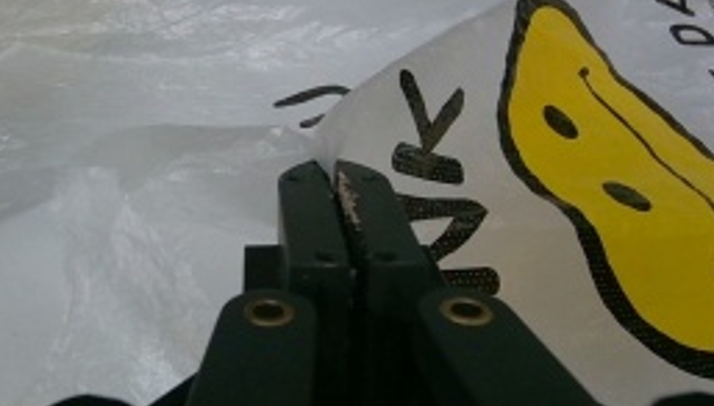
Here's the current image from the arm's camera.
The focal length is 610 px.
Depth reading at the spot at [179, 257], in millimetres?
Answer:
Around 227 mm.
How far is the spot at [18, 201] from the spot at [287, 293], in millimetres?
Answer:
Around 220 mm.
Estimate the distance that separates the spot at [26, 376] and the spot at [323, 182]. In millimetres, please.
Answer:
Around 166 mm.
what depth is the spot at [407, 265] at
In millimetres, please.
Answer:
Around 78 mm.
